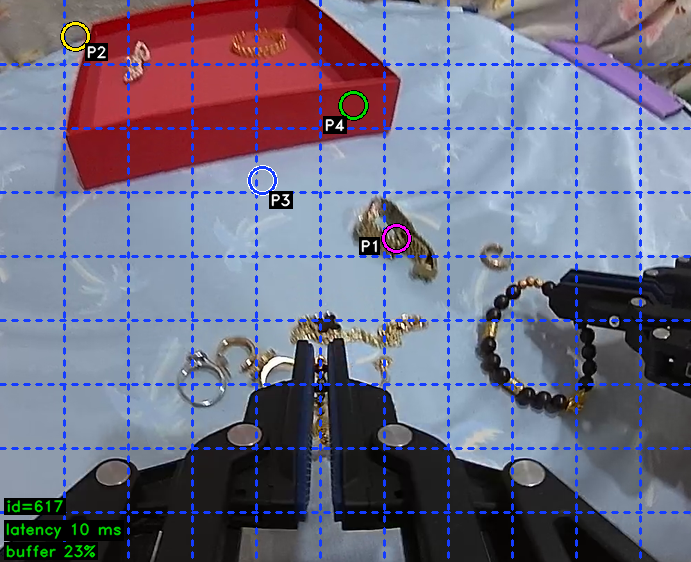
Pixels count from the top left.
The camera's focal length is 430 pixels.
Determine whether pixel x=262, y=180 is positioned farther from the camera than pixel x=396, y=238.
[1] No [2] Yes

[2] Yes

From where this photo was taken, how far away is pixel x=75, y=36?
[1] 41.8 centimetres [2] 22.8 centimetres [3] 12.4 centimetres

[1] 41.8 centimetres

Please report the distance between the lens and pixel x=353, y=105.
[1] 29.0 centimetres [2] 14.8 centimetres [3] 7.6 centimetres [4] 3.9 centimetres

[1] 29.0 centimetres

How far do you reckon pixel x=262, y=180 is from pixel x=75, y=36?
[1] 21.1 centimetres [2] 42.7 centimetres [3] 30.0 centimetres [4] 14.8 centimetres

[2] 42.7 centimetres

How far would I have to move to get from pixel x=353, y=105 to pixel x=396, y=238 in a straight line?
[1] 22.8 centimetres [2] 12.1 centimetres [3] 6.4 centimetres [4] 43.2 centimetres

[2] 12.1 centimetres

